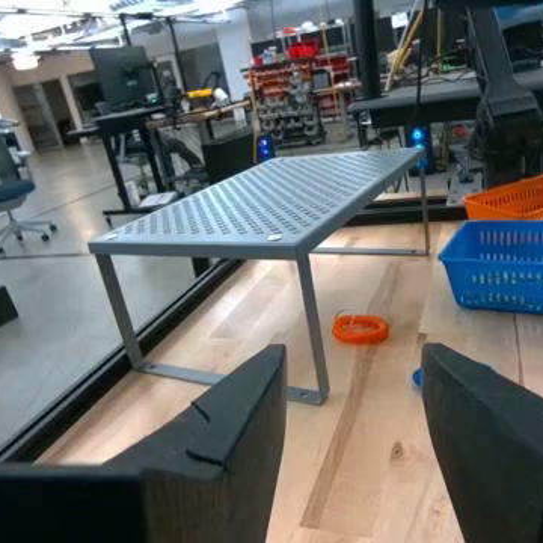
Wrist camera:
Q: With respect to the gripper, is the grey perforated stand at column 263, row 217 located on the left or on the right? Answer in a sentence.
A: Relative to the end effector, the grey perforated stand at column 263, row 217 falls on the left.
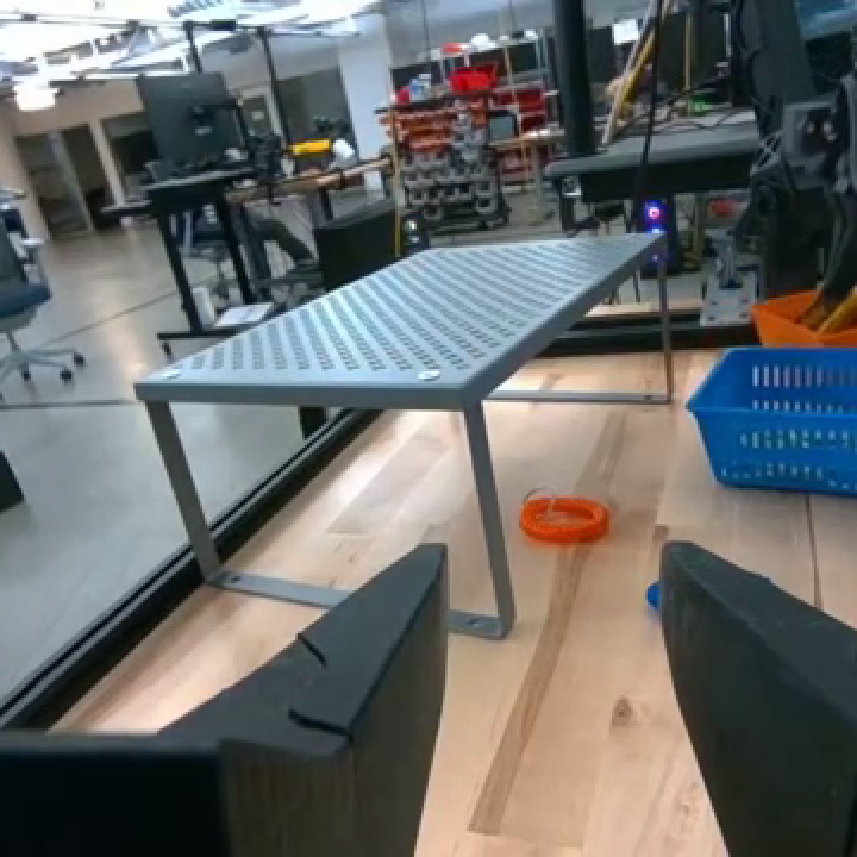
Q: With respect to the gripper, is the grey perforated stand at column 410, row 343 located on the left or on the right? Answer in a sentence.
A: Relative to the end effector, the grey perforated stand at column 410, row 343 falls on the left.
